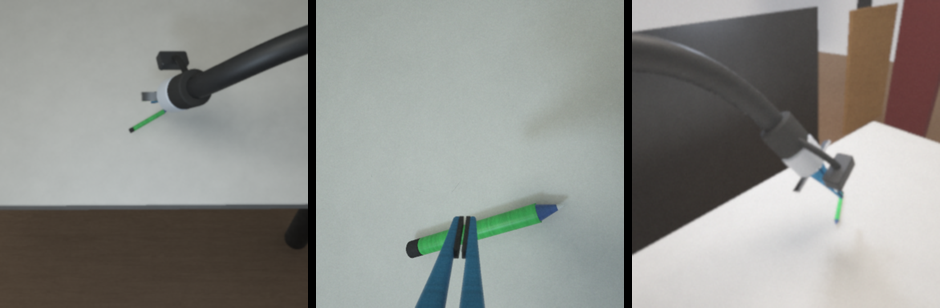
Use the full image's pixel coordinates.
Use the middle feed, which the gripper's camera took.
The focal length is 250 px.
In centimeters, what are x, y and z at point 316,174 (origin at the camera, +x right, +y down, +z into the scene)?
(-13.7, 1.8, 23.6)

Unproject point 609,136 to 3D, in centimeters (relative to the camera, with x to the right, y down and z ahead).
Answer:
(7.9, -1.0, 13.8)

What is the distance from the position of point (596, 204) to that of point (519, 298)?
0.072 m

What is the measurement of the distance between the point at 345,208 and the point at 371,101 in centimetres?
9.1

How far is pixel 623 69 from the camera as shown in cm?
13.8

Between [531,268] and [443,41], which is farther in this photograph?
[443,41]

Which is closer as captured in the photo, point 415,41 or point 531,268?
point 531,268

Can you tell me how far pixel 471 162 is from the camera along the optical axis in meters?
0.172

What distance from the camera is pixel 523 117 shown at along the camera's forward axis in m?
0.161

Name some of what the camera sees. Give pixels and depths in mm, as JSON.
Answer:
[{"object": "marker", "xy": [487, 227], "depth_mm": 150}]

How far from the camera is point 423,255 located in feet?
0.589

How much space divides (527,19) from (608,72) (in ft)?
0.213

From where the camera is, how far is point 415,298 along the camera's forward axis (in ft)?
0.585

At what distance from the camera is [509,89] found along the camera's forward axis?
0.167 meters

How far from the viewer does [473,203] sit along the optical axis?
0.168 m

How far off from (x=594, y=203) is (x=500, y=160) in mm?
61

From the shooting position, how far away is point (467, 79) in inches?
7.15

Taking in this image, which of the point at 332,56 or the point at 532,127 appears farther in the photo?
the point at 332,56
